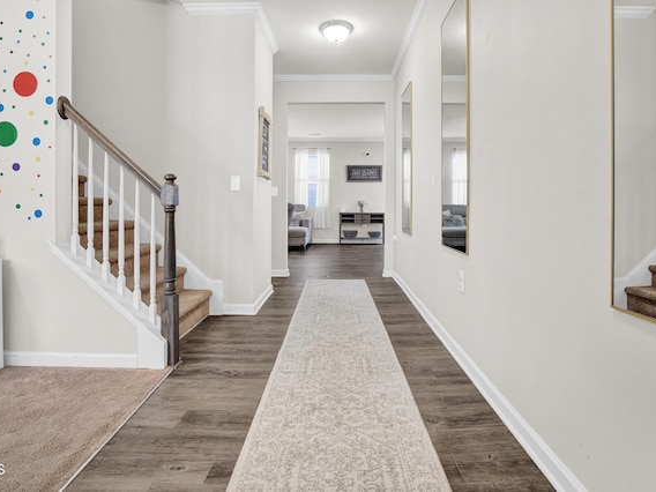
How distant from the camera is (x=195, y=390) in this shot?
2015 millimetres

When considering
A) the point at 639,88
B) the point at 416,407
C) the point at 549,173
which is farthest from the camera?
the point at 416,407

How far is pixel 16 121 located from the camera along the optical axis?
7.40 ft

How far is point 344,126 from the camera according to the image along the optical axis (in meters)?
8.98

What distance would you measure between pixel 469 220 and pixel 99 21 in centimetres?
342

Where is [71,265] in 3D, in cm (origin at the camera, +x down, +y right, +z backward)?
(10, -138, -226)

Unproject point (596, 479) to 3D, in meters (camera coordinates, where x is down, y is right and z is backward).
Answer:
(0.64, 0.73, -1.11)

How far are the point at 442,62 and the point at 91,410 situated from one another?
2.79 m

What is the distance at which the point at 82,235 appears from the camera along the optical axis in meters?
2.77

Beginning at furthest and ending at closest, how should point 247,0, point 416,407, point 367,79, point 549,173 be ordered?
point 367,79 > point 247,0 > point 416,407 > point 549,173

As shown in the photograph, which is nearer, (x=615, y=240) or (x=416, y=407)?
(x=615, y=240)

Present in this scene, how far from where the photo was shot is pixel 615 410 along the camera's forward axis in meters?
1.04

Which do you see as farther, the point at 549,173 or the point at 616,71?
the point at 549,173

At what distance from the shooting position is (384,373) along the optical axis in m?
2.21

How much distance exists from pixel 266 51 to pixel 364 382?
3.33 m

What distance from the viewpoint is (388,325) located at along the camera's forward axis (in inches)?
124

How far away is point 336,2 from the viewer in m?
3.46

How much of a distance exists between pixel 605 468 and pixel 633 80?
38.2 inches

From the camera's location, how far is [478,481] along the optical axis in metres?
1.32

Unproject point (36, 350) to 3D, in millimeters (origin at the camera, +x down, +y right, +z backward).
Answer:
(575, -1604, -2315)

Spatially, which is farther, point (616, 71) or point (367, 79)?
point (367, 79)

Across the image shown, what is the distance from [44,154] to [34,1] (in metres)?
0.80

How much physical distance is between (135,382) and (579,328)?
1966mm
